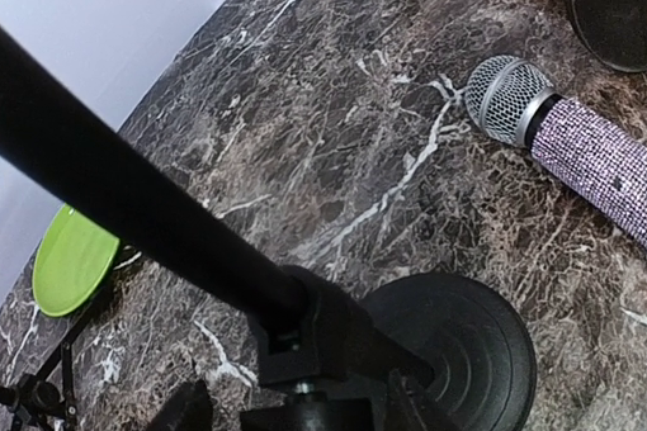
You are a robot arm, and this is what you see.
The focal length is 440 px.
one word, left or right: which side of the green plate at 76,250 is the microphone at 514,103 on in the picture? Right.
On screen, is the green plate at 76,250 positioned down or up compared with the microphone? Down.
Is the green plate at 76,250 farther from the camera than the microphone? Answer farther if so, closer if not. Farther.
